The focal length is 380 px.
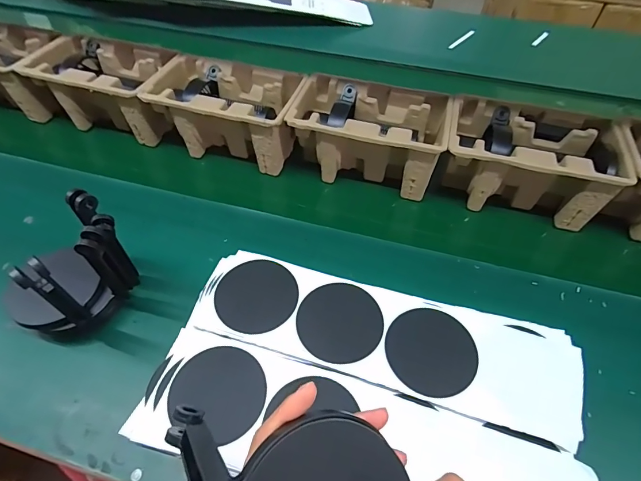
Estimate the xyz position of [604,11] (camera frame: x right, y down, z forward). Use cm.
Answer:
(105.4, -84.7, 140.6)

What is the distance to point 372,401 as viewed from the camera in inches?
14.45

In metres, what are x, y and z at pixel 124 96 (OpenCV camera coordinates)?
(-0.296, -0.216, 0.572)

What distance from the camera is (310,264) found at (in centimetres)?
55.3

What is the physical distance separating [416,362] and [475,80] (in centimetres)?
72.9

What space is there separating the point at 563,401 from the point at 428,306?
0.507 ft

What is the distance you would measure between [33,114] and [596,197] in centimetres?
91.6

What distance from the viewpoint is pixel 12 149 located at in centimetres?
76.7

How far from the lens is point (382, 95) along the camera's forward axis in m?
0.598

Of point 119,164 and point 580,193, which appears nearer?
point 580,193

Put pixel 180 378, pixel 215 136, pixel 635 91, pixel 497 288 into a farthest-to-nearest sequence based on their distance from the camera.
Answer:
pixel 635 91
pixel 215 136
pixel 497 288
pixel 180 378

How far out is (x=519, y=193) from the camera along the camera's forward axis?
1.821ft

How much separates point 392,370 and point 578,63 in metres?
0.909

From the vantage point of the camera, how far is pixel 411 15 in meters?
1.023

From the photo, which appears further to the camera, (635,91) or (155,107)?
(635,91)

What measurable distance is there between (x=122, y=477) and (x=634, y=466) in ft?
1.550

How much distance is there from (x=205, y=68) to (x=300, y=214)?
0.290 meters

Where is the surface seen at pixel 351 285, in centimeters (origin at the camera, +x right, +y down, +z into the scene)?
(3.7, 5.3, 45.1)

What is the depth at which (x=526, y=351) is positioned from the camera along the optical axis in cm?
40.0

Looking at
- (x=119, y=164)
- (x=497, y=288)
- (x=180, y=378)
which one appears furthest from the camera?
(x=119, y=164)

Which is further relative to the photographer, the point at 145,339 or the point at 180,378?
the point at 145,339

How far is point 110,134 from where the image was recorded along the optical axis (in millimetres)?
687

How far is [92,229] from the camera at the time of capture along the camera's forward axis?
0.361 meters
